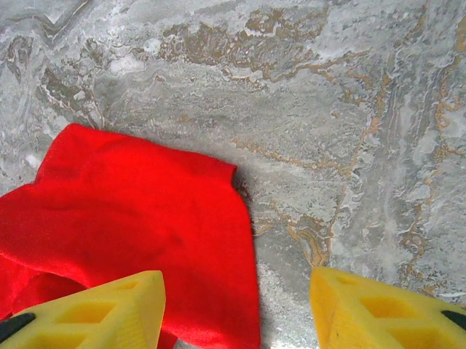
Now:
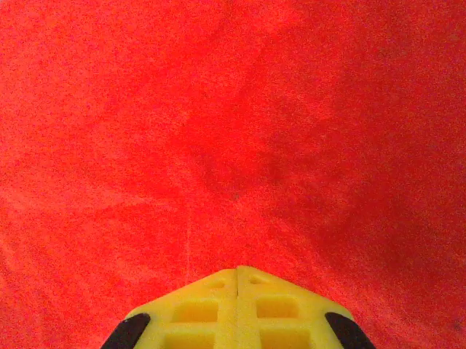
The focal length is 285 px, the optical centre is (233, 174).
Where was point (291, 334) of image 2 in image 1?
on the gripper
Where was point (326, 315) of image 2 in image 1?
on the gripper
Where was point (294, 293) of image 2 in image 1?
on the gripper
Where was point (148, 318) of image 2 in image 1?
on the gripper
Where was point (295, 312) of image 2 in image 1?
on the gripper
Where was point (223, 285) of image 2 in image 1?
on the gripper
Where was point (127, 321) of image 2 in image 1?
on the gripper
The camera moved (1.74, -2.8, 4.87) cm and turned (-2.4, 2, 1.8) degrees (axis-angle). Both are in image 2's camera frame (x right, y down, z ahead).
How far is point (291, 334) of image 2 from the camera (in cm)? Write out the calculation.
In image 1: it moves with the camera, so can't triangulate
Estimated depth ≈ 5.9 cm
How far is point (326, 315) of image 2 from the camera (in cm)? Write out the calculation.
In image 1: it moves with the camera, so can't triangulate
Estimated depth ≈ 6.2 cm
